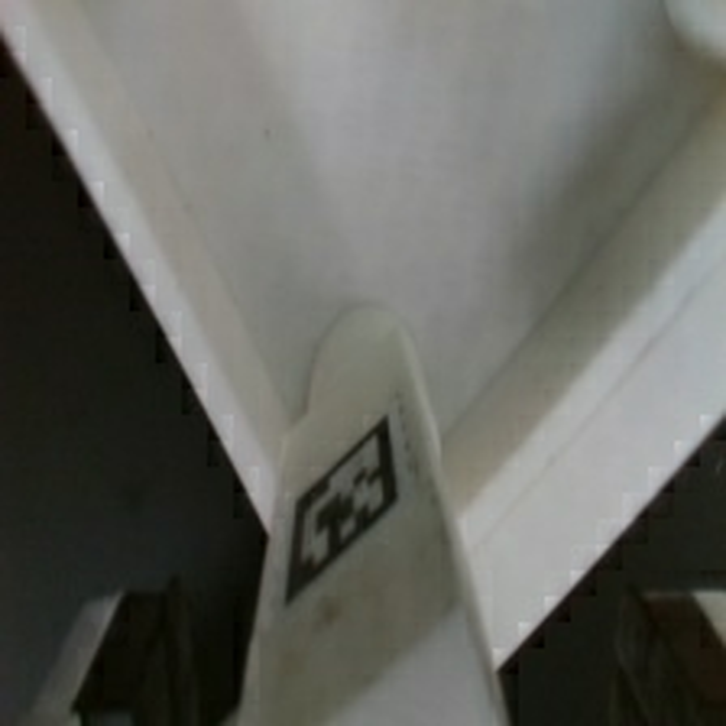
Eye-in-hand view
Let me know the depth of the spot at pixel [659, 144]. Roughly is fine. 0.14 metres
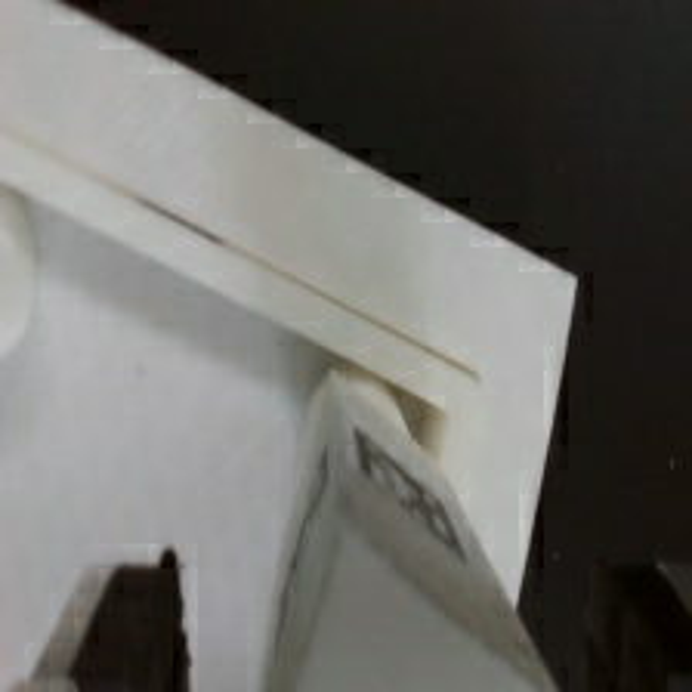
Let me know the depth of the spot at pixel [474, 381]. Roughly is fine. 0.13 metres
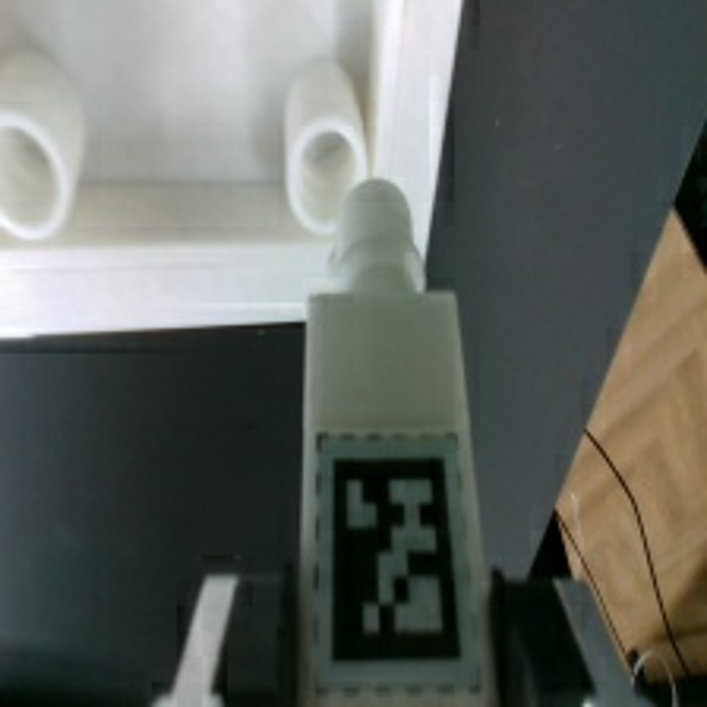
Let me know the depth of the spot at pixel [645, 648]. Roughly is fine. 2.02 metres
